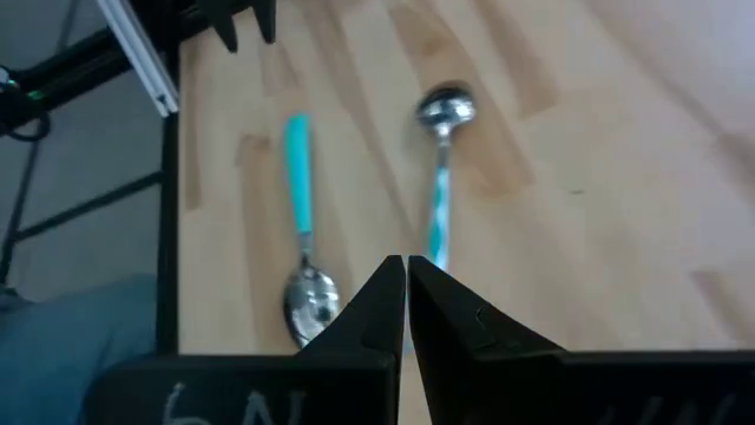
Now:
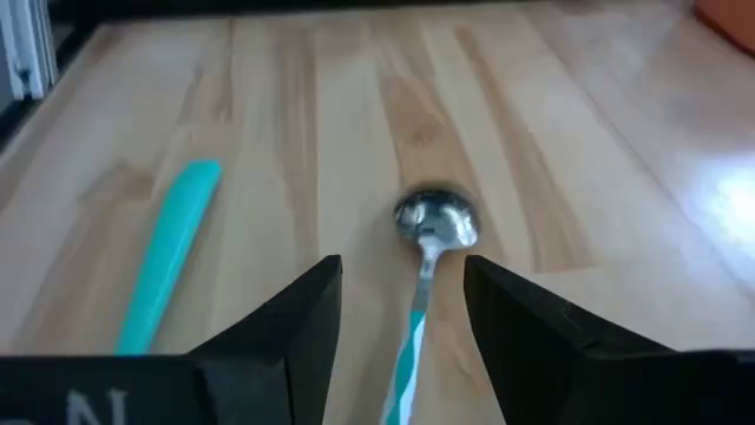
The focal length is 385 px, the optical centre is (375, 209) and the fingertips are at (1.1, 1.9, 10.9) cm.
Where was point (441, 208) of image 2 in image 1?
[449, 101]
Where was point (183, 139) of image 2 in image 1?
[275, 107]
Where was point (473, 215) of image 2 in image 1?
[471, 99]
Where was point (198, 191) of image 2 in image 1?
[301, 140]
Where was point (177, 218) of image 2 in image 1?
[297, 157]
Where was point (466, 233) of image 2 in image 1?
[468, 112]
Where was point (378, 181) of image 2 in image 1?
[405, 92]
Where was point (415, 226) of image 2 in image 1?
[432, 117]
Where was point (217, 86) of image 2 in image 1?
[279, 65]
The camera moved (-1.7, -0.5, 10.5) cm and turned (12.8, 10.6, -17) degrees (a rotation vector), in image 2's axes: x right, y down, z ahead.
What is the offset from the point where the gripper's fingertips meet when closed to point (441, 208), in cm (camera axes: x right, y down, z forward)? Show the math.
Match in image 1: (449, 101)
Lens distortion: small
Corrected for the turn = (449, 101) rotated by (-12.8, -10.6, 17) degrees = (391, 205)
Shift in x = 391 - 441 = -50 px
Pixels from centre = 391 - 375 = 16 px
Depth = (focal length * move right - pixels from centre * move ahead) / shift = (385 * (-1.7) - 16 * 10.5) / (-50) = (-654.5 - 168) / (-50) = -822.5 / (-50) = 16.4 cm
Right of the camera = (x - centre x) * depth / focal length = (441 - 375) * 16.4 / 385 = 2.8 cm
Down from the camera = (y - centre y) * depth / focal length = (208 - 209) * 16.4 / 385 = 0.0 cm
Offset = (right, down, depth) - fingertips = (2.8, 0.0, 16.4) - (1.1, 1.9, 10.9) = (1.7, -1.9, 5.5) cm
Is that point where the fingertips would close? no
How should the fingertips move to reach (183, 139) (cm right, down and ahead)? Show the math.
Match in image 1: (275, 107)
Lens distortion: small
Corrected for the turn = (275, 107) rotated by (-12.8, -10.6, 17) degrees = (224, 155)
Shift in x = 224 - 183 = 41 px
Pixels from centre = 224 - 375 = -151 px
Depth = (focal length * move right - pixels from centre * move ahead) / shift = (385 * (-1.7) - (-151) * 10.5) / 41 = (-654.5 - (-1585.5)) / 41 = 931 / 41 = 22.7 cm
Right of the camera = (x - centre x) * depth / focal length = (183 - 375) * 22.7 / 385 = -11.3 cm
Down from the camera = (y - centre y) * depth / focal length = (139 - 209) * 22.7 / 385 = -4.1 cm
Offset = (right, down, depth) - fingertips = (-11.3, -4.1, 22.7) - (1.1, 1.9, 10.9) = (-12.4, -6.0, 11.8) cm
Is that point where the fingertips would close? no
